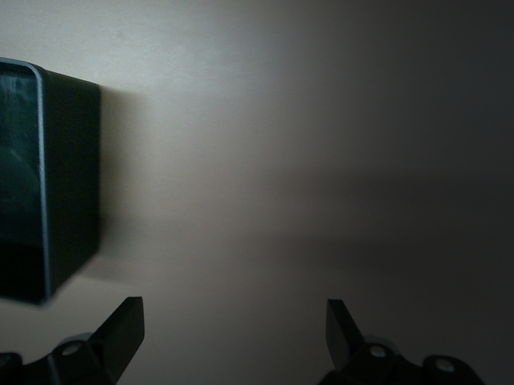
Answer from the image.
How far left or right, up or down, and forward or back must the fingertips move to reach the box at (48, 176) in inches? left 7.2 in, then up 2.4 in, then forward 5.2 in
